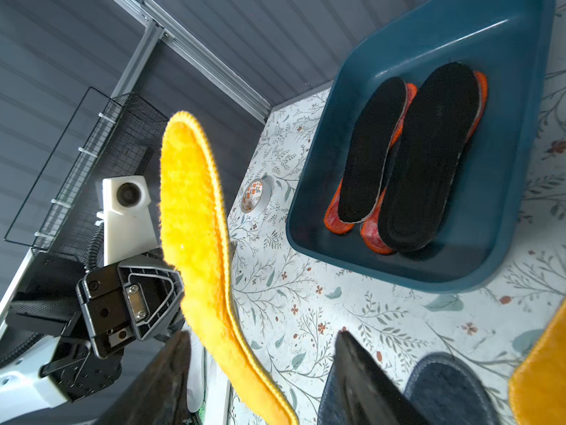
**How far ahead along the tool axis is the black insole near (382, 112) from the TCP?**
The along-axis distance from the fingertips to the black insole near (382, 112) works out to 32.6 cm.

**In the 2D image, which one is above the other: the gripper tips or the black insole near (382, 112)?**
In the 2D image, the black insole near (382, 112) is above the gripper tips.

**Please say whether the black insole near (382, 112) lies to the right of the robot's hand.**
Yes.

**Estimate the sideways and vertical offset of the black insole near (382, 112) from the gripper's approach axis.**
The alignment correction needed for the black insole near (382, 112) in the end effector's frame is 17.8 cm to the right and 4.7 cm up.

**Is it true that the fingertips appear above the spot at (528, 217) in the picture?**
No.

